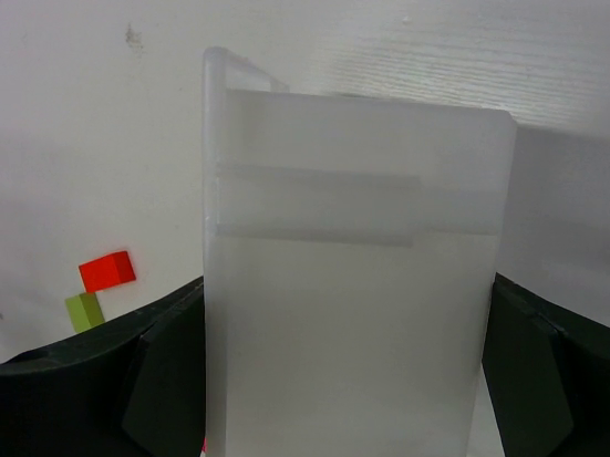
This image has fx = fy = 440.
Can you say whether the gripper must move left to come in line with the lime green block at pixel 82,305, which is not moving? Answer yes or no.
Yes
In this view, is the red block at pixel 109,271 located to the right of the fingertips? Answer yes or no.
No
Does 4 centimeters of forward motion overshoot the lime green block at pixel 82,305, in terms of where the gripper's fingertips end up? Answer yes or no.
No
